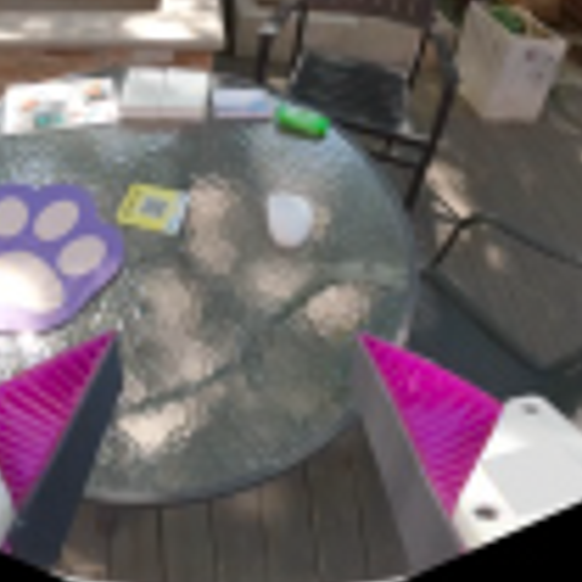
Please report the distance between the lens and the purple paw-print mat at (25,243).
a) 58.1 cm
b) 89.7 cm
a
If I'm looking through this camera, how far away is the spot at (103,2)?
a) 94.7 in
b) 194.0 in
a
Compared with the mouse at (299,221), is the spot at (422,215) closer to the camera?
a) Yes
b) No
b
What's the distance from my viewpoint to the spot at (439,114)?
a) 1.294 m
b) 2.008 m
a
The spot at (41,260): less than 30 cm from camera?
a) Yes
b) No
b
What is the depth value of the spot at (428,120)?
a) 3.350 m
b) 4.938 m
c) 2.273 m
c
